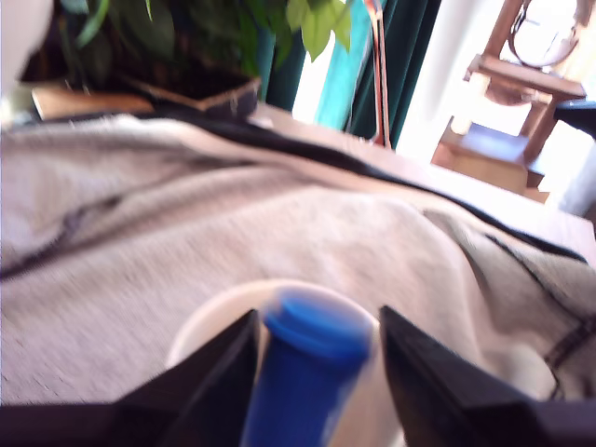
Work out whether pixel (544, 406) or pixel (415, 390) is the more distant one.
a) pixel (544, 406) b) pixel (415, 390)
b) pixel (415, 390)
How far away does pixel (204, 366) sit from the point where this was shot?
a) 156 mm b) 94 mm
b) 94 mm
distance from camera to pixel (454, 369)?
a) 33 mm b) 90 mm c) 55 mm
b) 90 mm
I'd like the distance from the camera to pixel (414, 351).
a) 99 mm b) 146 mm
a) 99 mm
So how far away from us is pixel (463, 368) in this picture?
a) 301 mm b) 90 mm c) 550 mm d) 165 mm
b) 90 mm
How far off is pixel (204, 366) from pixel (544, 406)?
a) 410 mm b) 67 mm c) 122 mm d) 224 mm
b) 67 mm
